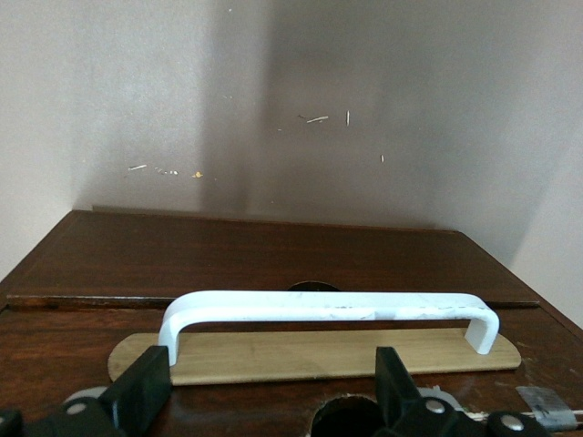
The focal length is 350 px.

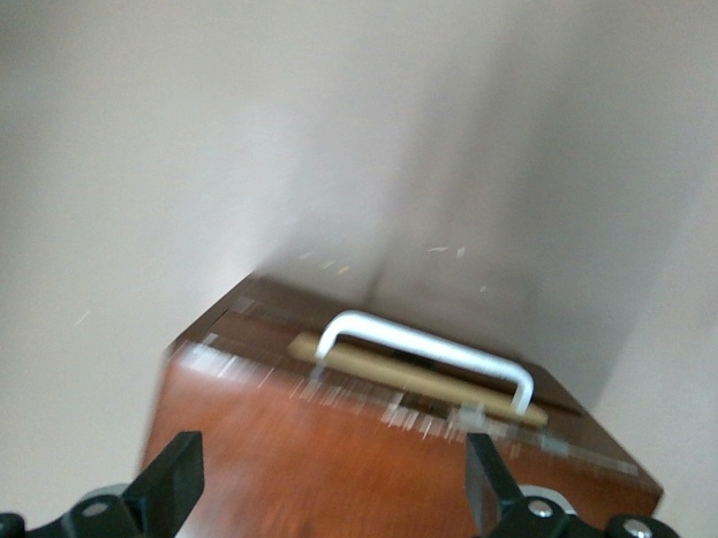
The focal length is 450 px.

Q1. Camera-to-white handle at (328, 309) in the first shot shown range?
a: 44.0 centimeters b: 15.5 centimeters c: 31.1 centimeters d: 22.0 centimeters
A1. b: 15.5 centimeters

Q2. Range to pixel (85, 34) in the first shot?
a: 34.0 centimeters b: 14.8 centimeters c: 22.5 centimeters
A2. c: 22.5 centimeters

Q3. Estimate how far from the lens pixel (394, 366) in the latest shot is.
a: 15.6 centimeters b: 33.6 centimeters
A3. b: 33.6 centimeters

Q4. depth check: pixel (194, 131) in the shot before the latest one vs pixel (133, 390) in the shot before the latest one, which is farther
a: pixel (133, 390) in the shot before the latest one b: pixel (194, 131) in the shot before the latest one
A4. b: pixel (194, 131) in the shot before the latest one

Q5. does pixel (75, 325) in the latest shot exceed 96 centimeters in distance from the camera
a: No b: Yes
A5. a: No

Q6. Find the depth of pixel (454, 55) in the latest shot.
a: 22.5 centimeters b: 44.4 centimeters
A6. b: 44.4 centimeters

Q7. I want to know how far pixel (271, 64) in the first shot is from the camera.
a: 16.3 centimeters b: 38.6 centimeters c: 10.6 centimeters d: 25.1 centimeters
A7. d: 25.1 centimeters

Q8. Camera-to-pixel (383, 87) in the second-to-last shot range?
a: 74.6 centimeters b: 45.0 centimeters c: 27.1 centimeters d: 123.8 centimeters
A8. c: 27.1 centimeters

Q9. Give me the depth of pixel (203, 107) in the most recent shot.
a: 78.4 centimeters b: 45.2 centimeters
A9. b: 45.2 centimeters

